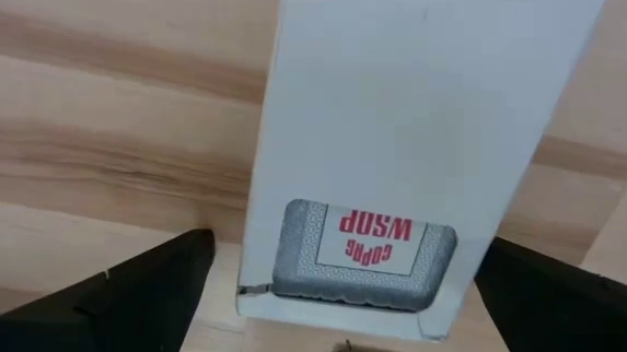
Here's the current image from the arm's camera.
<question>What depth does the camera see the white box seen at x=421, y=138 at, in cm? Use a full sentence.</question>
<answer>From where the picture was taken, the white box seen at x=421, y=138 is about 6.6 cm away.</answer>
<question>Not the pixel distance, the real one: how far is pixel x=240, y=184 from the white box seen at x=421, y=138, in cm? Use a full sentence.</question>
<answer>Pixel x=240, y=184 and the white box seen at x=421, y=138 are 4.8 cm apart.</answer>
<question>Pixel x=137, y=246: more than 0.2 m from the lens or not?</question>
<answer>no</answer>
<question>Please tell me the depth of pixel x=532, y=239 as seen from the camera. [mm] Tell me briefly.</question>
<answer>The depth of pixel x=532, y=239 is 99 mm.</answer>
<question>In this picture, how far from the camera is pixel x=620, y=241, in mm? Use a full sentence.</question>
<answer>Relative to the camera, pixel x=620, y=241 sits at a depth of 100 mm.</answer>
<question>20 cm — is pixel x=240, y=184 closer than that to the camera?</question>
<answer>yes</answer>
